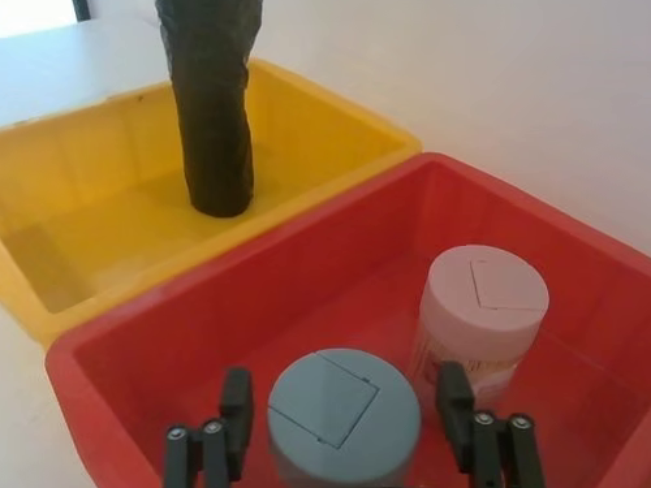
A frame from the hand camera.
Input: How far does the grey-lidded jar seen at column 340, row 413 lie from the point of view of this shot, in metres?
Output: 0.158 metres
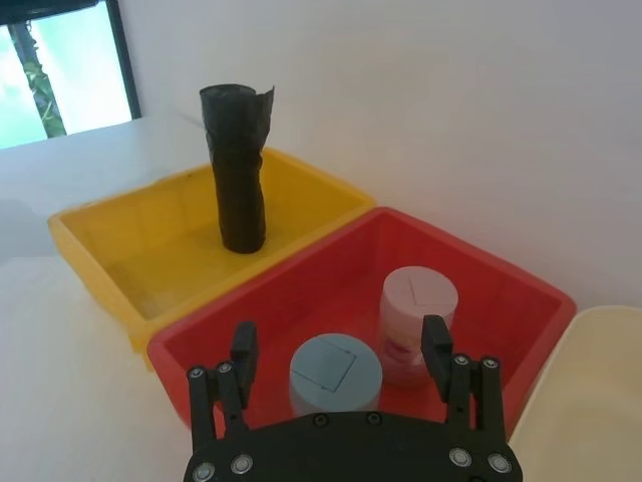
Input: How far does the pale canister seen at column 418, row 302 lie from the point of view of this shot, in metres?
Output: 0.253 metres
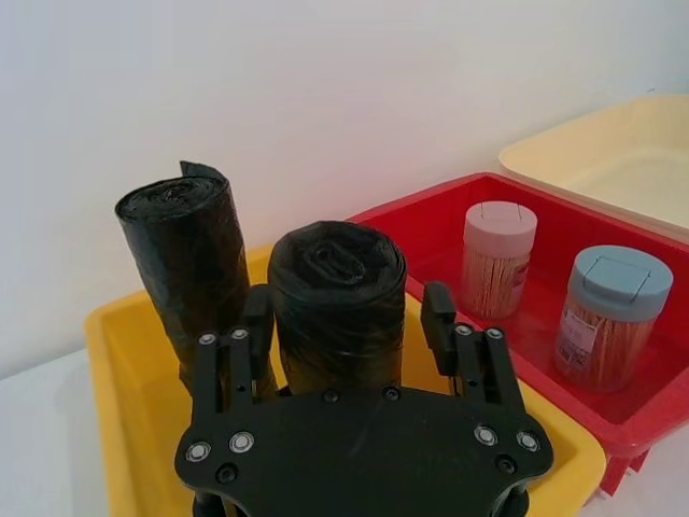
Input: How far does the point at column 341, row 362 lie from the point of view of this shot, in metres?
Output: 0.150 metres
